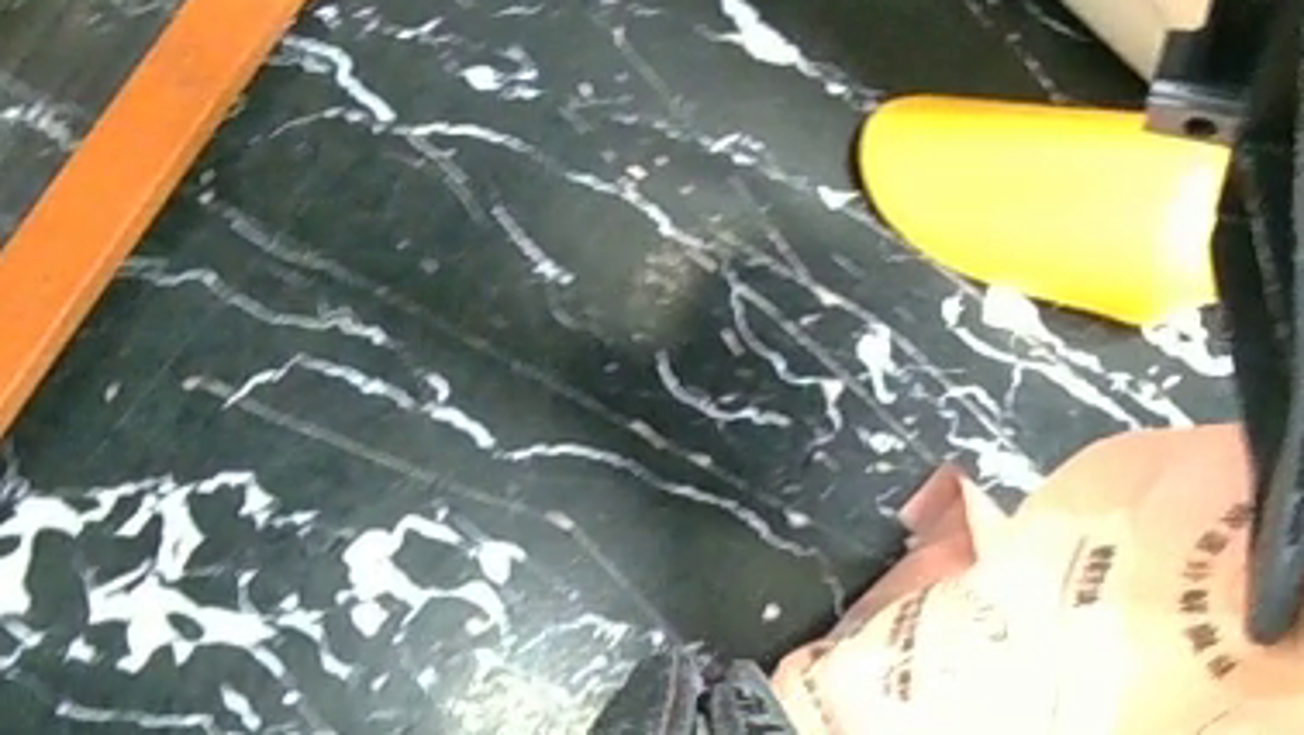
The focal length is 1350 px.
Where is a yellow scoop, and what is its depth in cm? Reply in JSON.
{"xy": [1067, 205], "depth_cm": 38.6}
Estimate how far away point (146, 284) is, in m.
0.32
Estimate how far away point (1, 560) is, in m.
0.30
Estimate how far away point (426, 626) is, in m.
0.33
